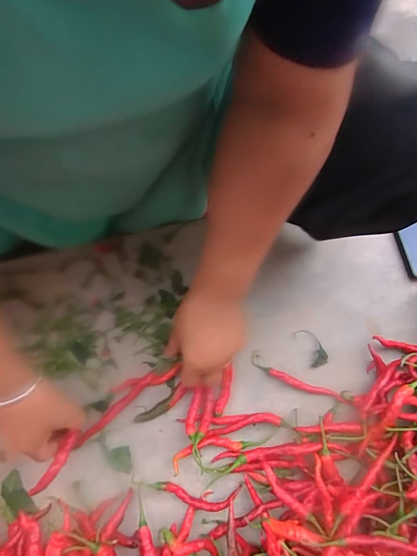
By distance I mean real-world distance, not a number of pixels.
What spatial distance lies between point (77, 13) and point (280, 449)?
0.46 meters

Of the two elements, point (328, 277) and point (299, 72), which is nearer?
point (299, 72)

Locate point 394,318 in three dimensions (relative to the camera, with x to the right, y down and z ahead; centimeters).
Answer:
(25.7, 5.7, 50.8)

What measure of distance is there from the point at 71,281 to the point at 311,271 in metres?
0.34

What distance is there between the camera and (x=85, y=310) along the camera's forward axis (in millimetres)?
494

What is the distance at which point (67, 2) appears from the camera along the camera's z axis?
149 mm

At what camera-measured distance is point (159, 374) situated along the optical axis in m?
0.47

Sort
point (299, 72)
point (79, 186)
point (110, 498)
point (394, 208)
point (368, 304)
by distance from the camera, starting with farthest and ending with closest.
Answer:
point (368, 304)
point (110, 498)
point (79, 186)
point (394, 208)
point (299, 72)

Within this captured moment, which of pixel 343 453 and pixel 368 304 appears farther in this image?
pixel 368 304

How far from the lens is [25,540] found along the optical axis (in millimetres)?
414

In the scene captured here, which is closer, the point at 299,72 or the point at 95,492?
the point at 299,72

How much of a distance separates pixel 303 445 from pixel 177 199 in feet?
1.11

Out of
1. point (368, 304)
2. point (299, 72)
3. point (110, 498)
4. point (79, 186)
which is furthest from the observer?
point (368, 304)

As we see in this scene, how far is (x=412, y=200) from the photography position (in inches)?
11.80

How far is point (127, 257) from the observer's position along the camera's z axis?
51.2 centimetres

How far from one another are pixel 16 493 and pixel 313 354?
1.336 feet

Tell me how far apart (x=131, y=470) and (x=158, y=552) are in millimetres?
91

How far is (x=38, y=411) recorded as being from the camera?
36.5 cm

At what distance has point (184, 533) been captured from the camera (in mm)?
434

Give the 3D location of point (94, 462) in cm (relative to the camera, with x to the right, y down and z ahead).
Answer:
(-14.1, 22.9, 45.6)

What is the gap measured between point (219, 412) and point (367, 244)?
0.32m

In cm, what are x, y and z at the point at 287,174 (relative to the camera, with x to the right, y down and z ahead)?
(5.9, -7.7, 27.4)

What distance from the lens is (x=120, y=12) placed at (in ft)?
0.49
